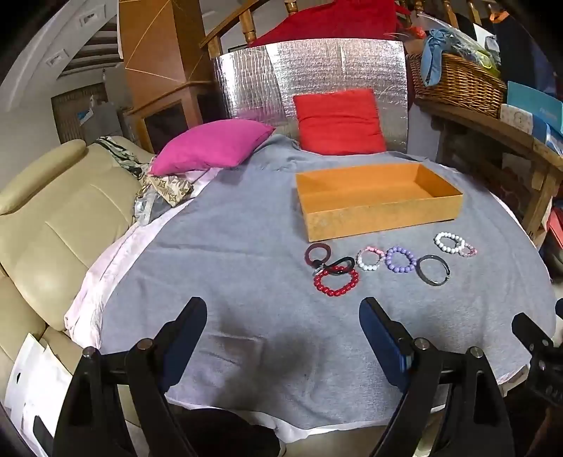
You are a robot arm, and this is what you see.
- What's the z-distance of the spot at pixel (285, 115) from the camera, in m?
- Approximately 1.013 meters
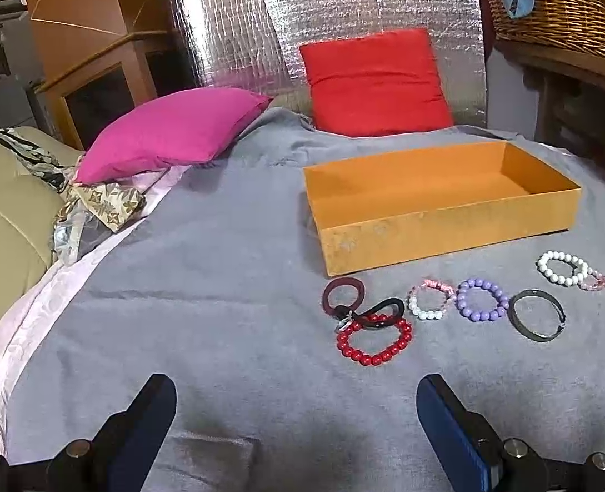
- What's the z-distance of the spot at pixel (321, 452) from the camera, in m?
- Approximately 0.220 meters
